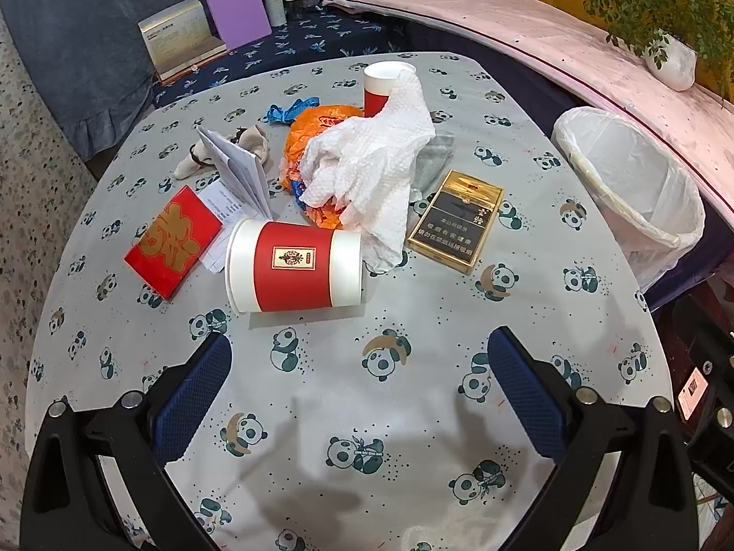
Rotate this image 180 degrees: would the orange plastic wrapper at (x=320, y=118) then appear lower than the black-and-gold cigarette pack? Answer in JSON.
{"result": "yes"}
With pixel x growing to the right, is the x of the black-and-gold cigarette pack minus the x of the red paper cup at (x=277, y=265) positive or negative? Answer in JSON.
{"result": "positive"}
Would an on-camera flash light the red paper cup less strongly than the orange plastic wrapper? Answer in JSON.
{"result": "no"}
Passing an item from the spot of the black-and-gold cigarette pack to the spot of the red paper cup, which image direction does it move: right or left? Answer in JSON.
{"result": "left"}
